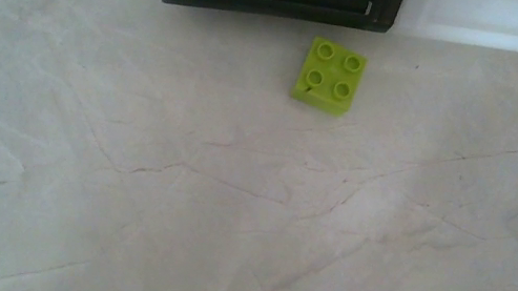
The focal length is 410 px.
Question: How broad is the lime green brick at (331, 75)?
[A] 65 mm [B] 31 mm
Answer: B

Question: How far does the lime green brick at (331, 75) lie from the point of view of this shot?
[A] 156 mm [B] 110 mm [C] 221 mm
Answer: C

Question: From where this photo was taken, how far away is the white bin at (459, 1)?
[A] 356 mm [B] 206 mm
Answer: B

